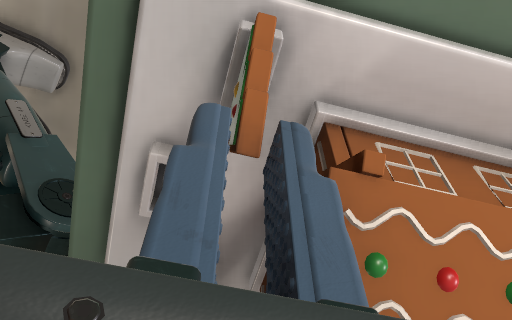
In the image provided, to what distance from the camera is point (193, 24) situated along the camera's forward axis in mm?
201

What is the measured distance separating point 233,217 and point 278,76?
8.4 centimetres

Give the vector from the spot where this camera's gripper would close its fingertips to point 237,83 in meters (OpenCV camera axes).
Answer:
(-0.005, -0.023, 0.030)

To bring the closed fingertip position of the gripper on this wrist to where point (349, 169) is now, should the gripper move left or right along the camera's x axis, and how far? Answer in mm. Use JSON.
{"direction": "right", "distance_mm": 35}

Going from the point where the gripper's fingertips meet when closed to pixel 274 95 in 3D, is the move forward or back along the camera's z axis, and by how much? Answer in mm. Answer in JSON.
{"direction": "forward", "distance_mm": 65}

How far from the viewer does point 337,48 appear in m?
0.21

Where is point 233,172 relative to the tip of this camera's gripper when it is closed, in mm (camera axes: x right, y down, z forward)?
(-9, 13, 88)

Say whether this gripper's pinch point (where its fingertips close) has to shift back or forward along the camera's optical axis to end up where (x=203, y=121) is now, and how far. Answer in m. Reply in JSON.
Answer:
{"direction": "back", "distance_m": 0.020}

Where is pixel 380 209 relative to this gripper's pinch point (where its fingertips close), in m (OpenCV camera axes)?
(0.043, 0.023, 0.002)

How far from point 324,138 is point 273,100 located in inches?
1.22

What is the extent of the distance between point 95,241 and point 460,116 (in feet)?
0.70

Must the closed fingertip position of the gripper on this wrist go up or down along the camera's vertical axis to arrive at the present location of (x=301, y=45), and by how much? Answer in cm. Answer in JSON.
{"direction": "up", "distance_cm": 4.3}

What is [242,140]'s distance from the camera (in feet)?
0.48

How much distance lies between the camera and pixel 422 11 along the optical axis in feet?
0.69

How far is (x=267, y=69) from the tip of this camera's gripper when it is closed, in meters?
0.03

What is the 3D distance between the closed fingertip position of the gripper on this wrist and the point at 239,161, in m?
0.09

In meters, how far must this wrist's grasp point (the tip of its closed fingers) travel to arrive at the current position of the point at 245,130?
0.005

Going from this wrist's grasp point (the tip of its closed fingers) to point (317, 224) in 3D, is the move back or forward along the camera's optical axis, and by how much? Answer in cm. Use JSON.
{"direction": "back", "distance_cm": 4.7}

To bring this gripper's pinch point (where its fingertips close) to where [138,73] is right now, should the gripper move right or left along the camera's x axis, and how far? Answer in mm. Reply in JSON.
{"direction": "left", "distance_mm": 50}

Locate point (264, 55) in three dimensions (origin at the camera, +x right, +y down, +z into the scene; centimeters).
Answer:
(0.3, -3.7, 16.6)
